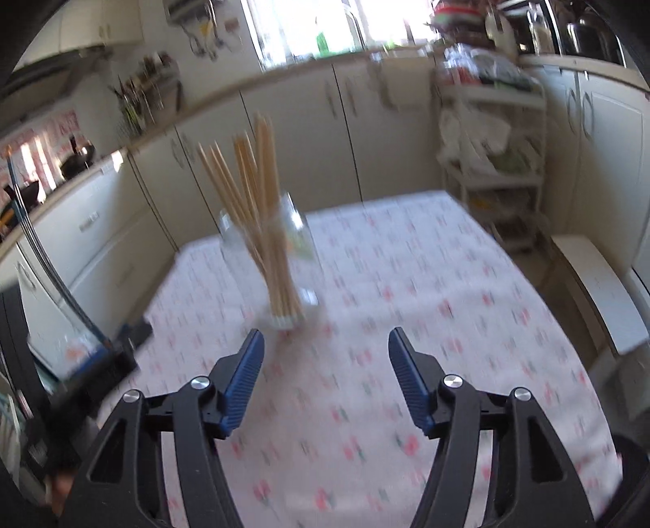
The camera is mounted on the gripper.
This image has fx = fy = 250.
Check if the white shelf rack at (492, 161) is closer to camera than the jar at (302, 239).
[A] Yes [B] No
B
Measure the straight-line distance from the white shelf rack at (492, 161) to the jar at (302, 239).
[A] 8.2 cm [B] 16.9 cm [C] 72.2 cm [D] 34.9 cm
C
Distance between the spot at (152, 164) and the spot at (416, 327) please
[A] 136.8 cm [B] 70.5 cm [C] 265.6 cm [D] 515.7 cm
A
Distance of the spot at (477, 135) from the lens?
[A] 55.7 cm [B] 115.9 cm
A
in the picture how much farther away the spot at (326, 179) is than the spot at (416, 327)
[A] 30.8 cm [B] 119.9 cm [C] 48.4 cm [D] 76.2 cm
D
